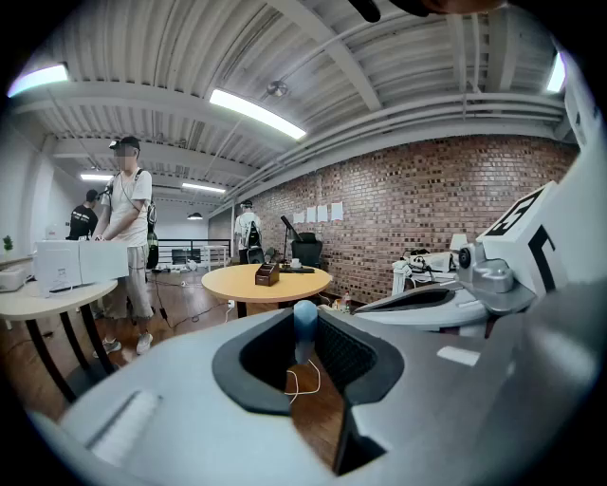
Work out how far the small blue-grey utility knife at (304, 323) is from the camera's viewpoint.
0.10m.

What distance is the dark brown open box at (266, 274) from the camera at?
0.89m.

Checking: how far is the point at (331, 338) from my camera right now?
0.08m.

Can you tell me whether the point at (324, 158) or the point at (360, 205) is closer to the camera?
The point at (360, 205).

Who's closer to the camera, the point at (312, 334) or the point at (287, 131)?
The point at (312, 334).

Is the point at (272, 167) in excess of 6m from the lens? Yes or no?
No.

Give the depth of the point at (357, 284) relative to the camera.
2.13m.

